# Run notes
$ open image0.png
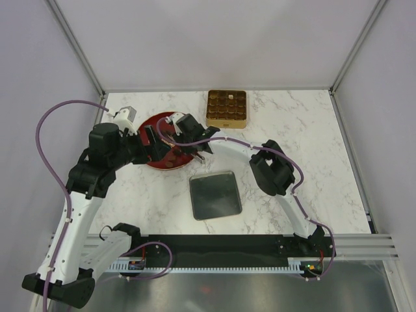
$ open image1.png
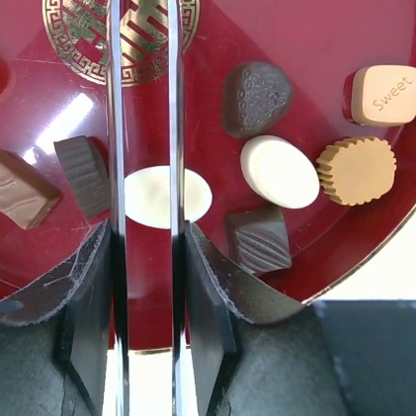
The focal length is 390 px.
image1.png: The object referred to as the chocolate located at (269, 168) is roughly thirty-nine millimetres long.
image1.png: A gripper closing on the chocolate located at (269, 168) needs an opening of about twenty-six millimetres.
